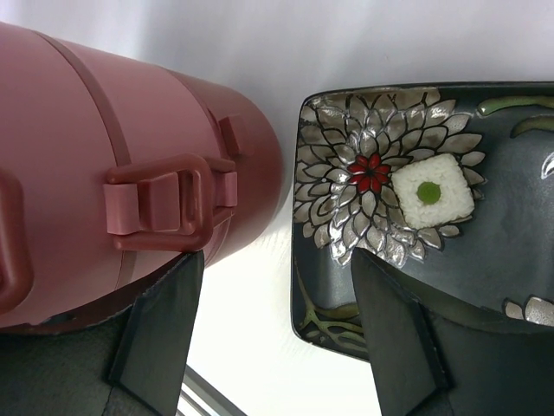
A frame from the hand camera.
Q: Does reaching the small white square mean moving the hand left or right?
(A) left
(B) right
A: (B)
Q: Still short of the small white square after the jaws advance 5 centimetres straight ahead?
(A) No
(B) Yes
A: (B)
